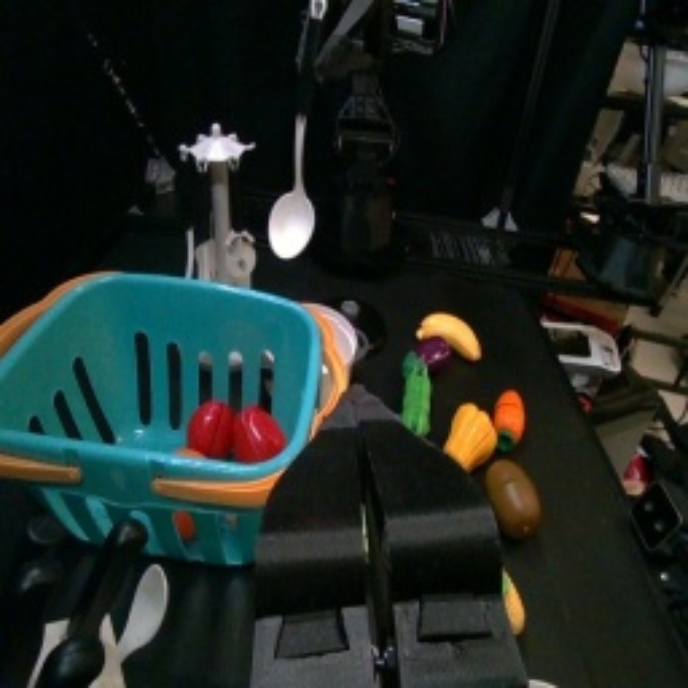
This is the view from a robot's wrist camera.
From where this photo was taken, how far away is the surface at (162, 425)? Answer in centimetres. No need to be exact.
47

